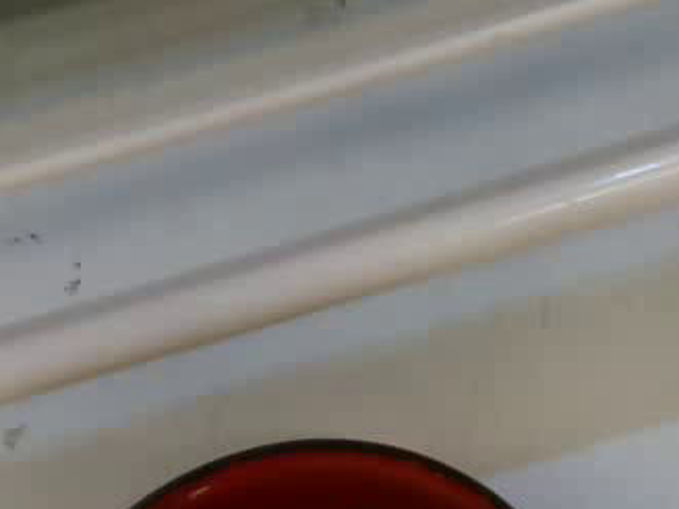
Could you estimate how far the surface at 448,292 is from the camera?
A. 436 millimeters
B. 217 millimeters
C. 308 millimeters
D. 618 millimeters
A
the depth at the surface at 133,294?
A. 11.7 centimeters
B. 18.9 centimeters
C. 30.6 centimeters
C
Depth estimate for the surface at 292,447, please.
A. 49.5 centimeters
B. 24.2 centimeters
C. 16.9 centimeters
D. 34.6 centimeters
D
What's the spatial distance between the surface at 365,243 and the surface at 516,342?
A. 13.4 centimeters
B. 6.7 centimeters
A
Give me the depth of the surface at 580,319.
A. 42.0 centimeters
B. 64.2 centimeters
A
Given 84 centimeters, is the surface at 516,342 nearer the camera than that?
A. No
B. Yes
B
